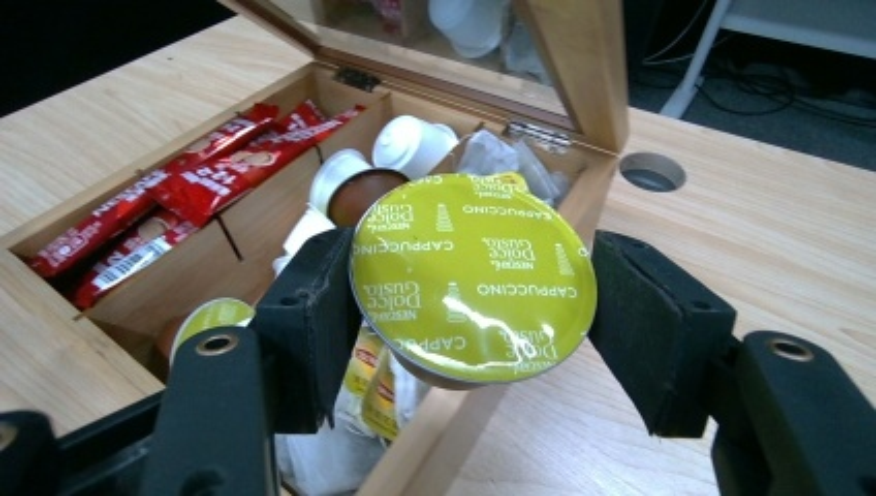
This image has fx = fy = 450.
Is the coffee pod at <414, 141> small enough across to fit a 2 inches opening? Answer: yes
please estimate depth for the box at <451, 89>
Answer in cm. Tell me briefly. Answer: The distance from the camera to the box at <451, 89> is 26.6 centimetres.
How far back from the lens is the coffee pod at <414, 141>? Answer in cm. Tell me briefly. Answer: The depth of the coffee pod at <414, 141> is 25.2 centimetres.
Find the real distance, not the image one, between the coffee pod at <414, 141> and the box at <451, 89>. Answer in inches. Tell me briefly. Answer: The estimated distance from the box at <451, 89> to the coffee pod at <414, 141> is 1.7 inches.
